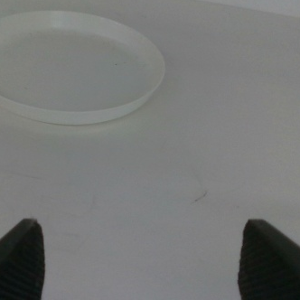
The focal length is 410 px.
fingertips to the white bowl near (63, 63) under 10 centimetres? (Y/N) N
